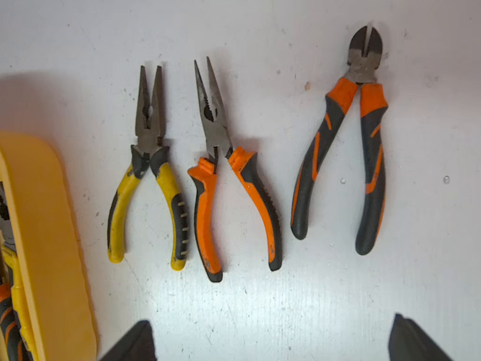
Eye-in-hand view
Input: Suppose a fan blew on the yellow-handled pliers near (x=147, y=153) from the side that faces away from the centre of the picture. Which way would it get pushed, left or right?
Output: Right.
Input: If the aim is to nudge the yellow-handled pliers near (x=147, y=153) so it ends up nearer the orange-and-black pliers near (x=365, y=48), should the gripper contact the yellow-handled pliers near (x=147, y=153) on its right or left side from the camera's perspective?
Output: Left.
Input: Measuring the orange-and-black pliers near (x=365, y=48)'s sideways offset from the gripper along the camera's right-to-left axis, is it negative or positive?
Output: Negative.
